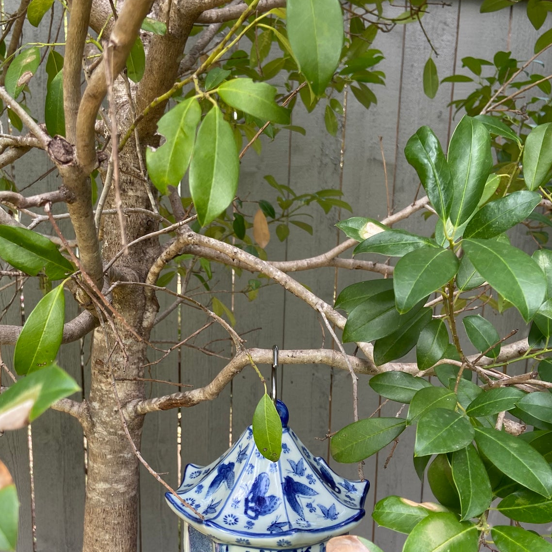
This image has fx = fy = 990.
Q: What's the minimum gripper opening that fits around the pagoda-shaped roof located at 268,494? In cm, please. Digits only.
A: 17.4
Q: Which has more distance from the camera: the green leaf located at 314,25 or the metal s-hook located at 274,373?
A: metal s-hook
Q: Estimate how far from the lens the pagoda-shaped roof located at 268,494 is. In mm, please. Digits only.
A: 867
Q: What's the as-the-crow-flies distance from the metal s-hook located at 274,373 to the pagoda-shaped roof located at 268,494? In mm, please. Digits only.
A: 106
